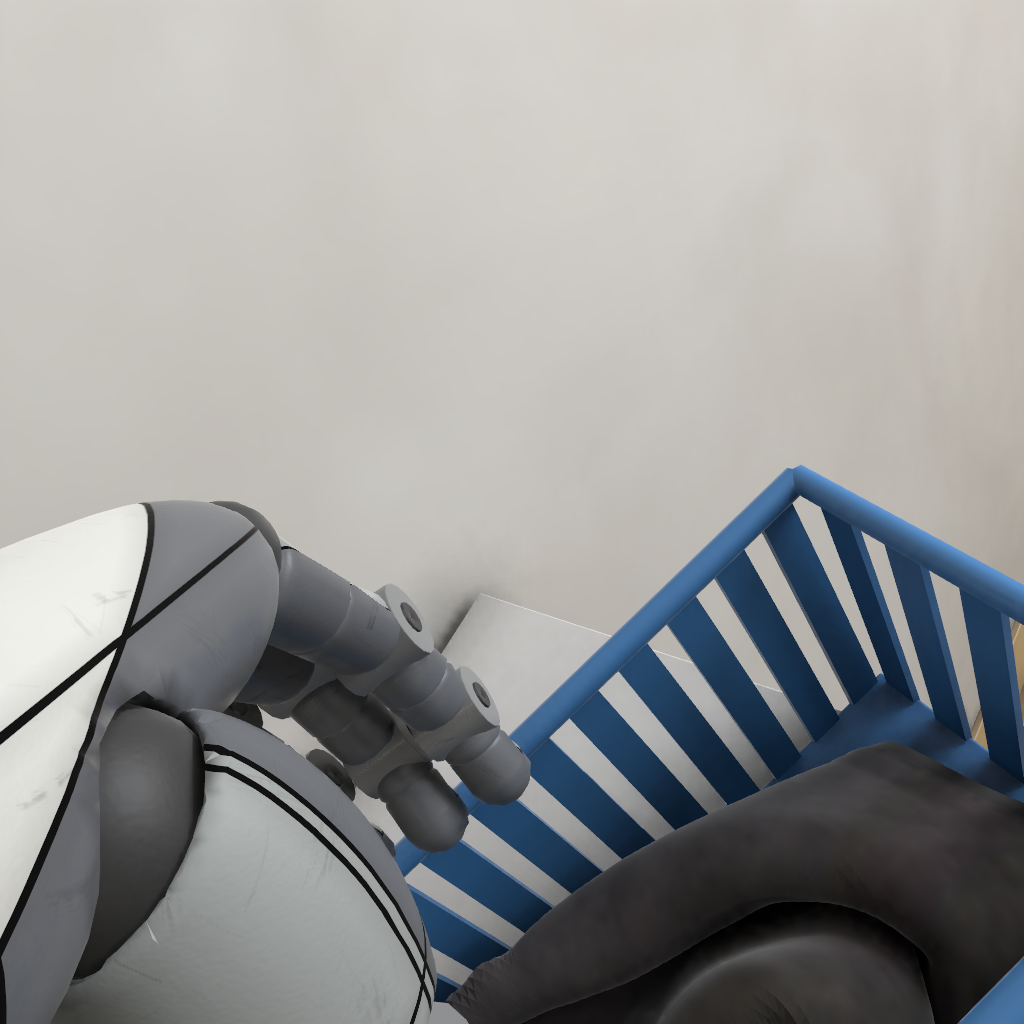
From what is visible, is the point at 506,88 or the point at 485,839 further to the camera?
the point at 506,88

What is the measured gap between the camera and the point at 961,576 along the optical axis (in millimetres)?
200

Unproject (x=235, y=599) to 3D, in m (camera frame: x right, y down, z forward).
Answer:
(-0.034, 0.011, 0.111)

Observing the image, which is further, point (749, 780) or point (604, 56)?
point (604, 56)

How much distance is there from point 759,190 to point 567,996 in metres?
0.465

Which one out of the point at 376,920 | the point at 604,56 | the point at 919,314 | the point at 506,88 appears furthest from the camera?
the point at 919,314

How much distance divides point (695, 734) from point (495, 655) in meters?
0.141

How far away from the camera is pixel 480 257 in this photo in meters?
0.404

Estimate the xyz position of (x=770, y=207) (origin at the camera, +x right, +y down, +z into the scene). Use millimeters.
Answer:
(161, -190, 553)

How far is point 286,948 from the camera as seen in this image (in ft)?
0.261

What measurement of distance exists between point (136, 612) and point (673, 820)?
0.220 meters

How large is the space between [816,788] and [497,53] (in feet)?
1.080

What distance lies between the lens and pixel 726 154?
0.515 m

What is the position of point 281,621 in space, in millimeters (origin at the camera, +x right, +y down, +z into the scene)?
(-38, 18, 146)

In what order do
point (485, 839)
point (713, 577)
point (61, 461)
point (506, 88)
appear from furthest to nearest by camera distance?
1. point (506, 88)
2. point (485, 839)
3. point (61, 461)
4. point (713, 577)

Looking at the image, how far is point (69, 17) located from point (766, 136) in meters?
0.399

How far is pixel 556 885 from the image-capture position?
308 millimetres

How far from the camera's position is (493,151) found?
40.0 centimetres

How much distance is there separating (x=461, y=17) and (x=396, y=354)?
0.478 ft

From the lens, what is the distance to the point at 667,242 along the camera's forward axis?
0.491 m

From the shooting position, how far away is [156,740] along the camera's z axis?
0.267 feet

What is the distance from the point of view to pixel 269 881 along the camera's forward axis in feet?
0.262

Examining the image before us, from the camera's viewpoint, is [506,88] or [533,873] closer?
[533,873]
